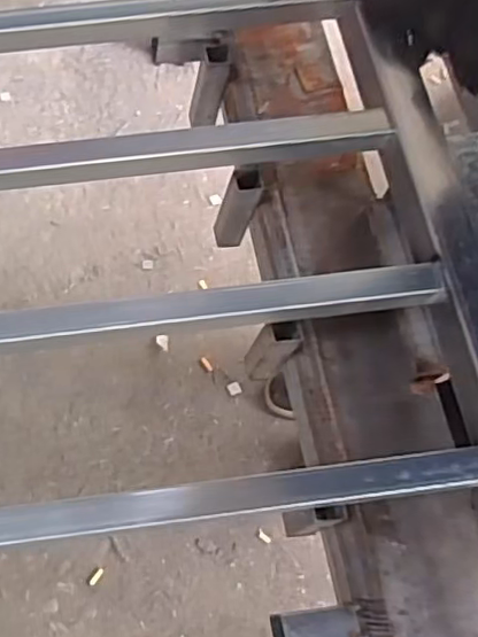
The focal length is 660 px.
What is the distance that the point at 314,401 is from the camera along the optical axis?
467mm

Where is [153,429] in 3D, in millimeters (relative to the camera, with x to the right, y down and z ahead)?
(-164, 214, 1229)

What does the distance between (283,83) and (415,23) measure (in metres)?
0.117

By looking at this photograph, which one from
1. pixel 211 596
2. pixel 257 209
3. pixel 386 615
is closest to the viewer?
pixel 386 615

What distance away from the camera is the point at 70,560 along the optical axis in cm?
110.3

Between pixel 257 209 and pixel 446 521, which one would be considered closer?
pixel 446 521

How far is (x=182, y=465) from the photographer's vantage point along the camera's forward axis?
1195 mm

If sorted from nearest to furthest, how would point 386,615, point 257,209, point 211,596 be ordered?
point 386,615
point 257,209
point 211,596

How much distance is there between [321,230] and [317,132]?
0.256 ft

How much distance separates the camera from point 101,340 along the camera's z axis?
1290mm

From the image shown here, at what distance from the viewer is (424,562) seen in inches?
17.41

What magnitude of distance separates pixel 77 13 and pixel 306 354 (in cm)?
29.0

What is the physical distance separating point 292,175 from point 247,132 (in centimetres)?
8.8

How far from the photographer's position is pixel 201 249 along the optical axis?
55.39 inches

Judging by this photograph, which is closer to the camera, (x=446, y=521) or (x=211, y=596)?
(x=446, y=521)

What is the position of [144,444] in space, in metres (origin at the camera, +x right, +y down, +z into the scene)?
(-0.179, 0.240, 1.212)

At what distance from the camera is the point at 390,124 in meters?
0.497

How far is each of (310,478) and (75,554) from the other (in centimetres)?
86.8

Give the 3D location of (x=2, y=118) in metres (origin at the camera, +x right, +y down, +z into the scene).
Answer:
(-0.527, -0.437, 1.454)

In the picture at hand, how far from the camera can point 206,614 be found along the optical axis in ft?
3.679

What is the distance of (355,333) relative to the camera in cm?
50.8

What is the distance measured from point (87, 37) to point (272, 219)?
18.9 centimetres

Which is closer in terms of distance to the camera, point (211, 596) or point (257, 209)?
point (257, 209)
